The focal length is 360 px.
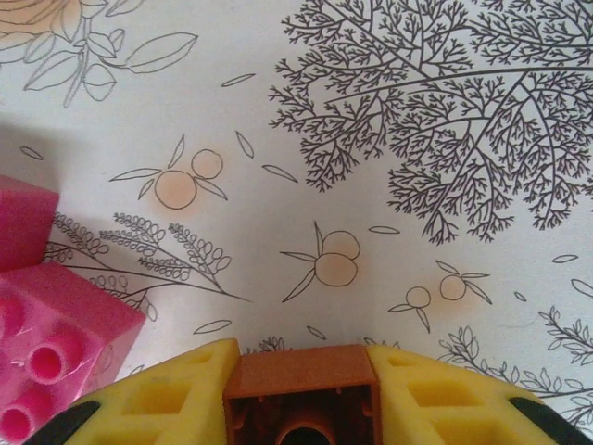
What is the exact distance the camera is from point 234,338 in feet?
0.308

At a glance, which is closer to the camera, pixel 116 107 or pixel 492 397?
pixel 492 397

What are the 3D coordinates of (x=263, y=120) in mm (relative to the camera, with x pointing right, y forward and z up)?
(-9, 95, 26)

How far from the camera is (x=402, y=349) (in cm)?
9.5

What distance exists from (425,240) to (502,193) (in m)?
0.023

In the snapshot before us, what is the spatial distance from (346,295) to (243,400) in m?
0.036

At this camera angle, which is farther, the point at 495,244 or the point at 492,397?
the point at 495,244

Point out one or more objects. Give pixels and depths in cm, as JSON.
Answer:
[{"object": "floral-patterned desk", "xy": [371, 139], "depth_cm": 9.3}, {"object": "small orange-brown plastic lego brick", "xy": [301, 389], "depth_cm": 7.4}]

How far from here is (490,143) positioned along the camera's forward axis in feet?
0.297

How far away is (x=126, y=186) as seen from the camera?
0.099 meters

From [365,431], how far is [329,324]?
0.087 feet

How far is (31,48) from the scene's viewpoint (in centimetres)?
9.9

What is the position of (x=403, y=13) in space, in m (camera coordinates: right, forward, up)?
(0.026, 0.090, 0.053)

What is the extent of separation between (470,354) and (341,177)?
0.057m

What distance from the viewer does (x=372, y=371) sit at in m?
0.078

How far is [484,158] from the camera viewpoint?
0.298ft

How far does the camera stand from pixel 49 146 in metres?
0.100
